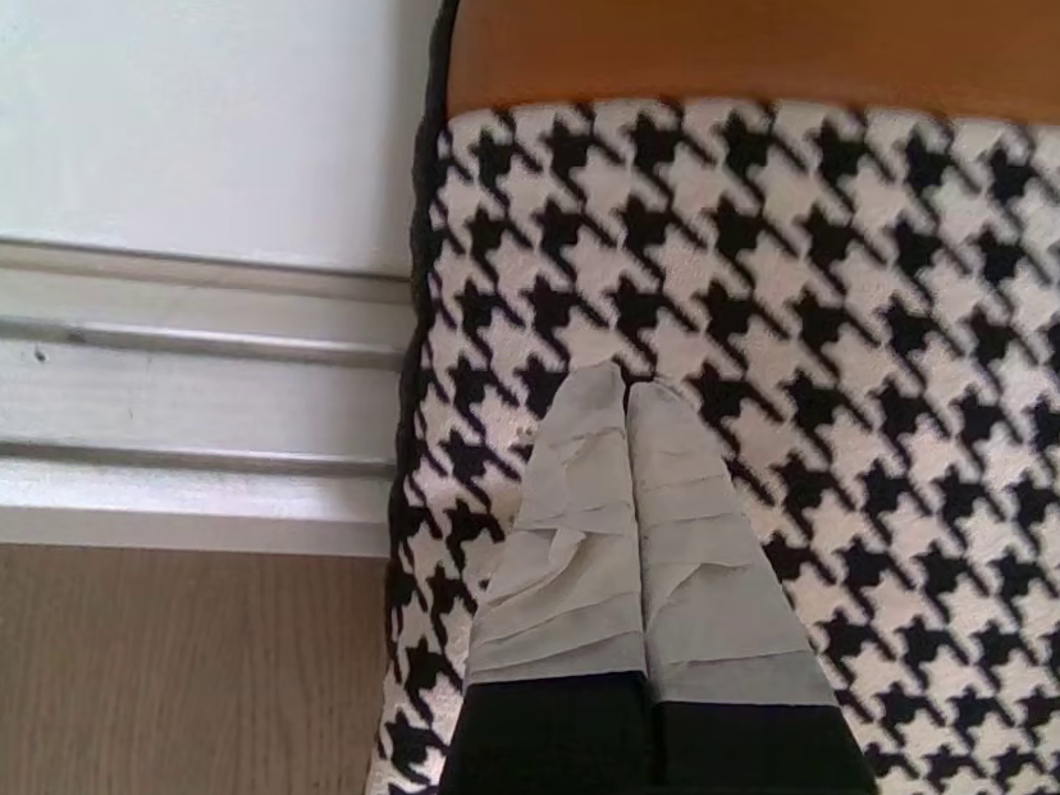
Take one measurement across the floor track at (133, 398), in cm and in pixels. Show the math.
Physical size ≈ 10.3 cm
Edges: (125, 546), (141, 257)
Size in the image = √((141 − 125)² + (546 − 257)²) = 289 px
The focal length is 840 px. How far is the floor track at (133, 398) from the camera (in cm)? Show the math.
Depth = focal length × physical size / size in the image = 840 × 10.3 / 289 = 29.9 cm
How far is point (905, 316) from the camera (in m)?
0.212
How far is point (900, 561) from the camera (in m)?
0.222
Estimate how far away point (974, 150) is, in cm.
21.1
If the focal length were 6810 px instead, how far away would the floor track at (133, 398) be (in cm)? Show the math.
Depth = focal length × physical size / size in the image = 6810 × 10.3 / 289 = 242.7 cm
